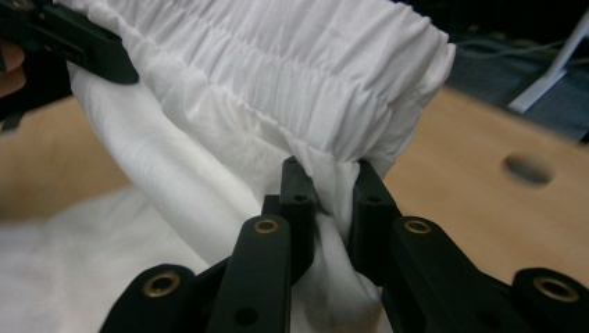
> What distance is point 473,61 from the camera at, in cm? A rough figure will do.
Somewhere near 174 centimeters.
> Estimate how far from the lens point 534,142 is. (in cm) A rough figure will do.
I'd estimate 37 centimeters.
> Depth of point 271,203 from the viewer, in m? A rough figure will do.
0.08 meters, roughly.
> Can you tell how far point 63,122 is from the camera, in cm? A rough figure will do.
43 centimeters, roughly.
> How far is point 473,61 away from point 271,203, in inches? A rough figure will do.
Around 81 inches.
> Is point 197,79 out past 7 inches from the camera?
no
